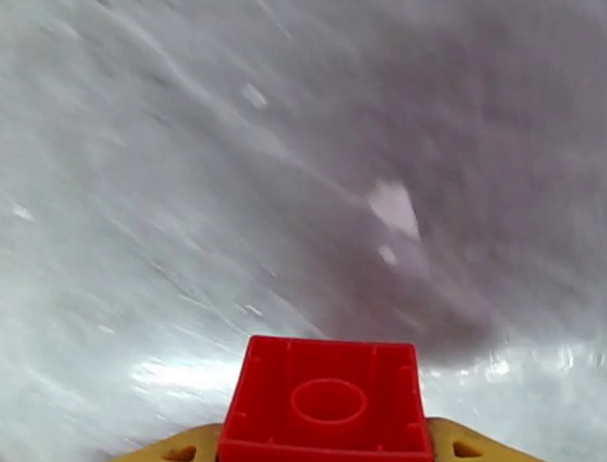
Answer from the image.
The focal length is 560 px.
Prompt: Distance of the red brick at (327, 403) from the lens?
Response: 8.8 cm

Prompt: Could you estimate how far the spot at pixel (86, 187) is from the camera?
Response: 13.8 cm

Prompt: Estimate the true distance between the red brick at (327, 403) and the spot at pixel (162, 227).
Response: 6.8 cm

